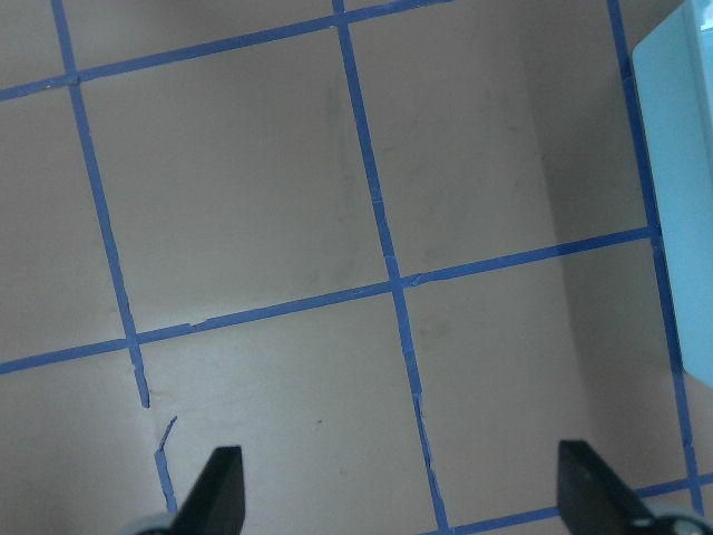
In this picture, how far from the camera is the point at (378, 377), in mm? 473 mm
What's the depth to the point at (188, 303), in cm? 46.9 cm
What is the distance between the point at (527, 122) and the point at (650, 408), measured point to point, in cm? 28.5 cm
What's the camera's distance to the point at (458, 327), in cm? 47.0 cm
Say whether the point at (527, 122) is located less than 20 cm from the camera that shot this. No
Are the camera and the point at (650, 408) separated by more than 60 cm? No
